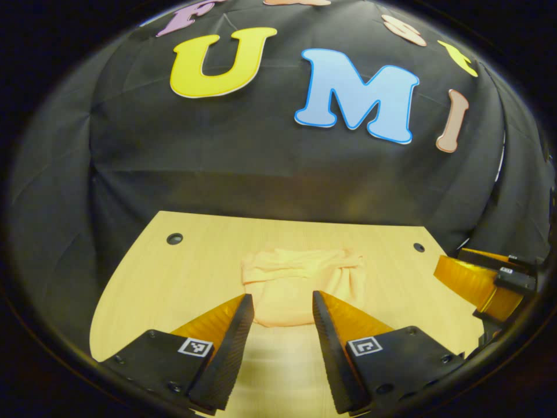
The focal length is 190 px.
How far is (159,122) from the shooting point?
49.0 cm

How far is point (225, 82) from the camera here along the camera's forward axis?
44.1cm

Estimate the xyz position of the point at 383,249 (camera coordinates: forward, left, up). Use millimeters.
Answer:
(582, -379, -167)

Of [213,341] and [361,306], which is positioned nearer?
[213,341]

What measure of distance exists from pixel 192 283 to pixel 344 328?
1.478 ft

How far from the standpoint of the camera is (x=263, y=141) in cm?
55.9

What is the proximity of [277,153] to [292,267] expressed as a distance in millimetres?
403

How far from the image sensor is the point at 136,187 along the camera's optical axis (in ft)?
2.021

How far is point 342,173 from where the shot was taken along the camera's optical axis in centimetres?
60.8

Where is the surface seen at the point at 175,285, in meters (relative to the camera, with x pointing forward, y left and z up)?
(0.401, 0.277, -0.228)

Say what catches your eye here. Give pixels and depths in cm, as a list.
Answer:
- folded shirt (297, 285): 44.5 cm

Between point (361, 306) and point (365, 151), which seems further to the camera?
point (365, 151)

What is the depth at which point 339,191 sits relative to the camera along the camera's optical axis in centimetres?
64.9

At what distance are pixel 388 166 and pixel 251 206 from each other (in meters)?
0.529

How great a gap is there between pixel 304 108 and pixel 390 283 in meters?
0.657

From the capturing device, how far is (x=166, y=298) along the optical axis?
1.173ft

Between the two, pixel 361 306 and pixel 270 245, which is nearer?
pixel 361 306

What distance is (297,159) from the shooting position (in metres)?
0.592
